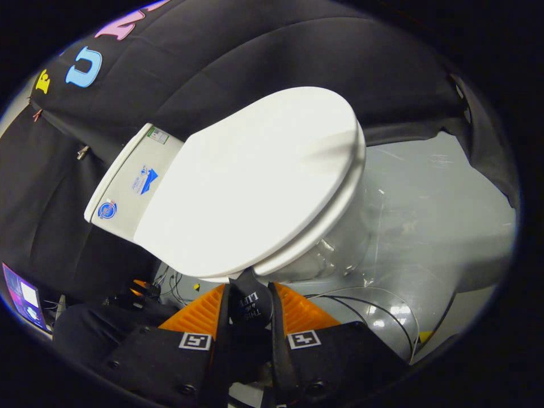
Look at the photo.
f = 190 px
> Give the 3D distance separating the tank seen at <133, 181> and pixel <211, 73>. Round it.
About 45 centimeters.
> Give the 3D distance separating pixel <390, 116> and pixel <241, 76>. Round it.
About 50 centimeters.
> Give the 3D distance separating pixel <406, 232> and pixel <165, 277>. Round it.
About 137 centimeters.
> Give the 3D distance separating pixel <214, 75> and pixel <178, 86>. Round it.
About 15 centimeters.
> Please report the distance between the lens and pixel <390, 116>. Round it.
About 46 centimeters.
> Tell me which of pixel <178, 86> and the tank seen at <133, 181> is more distant from the lens.
Pixel <178, 86>.
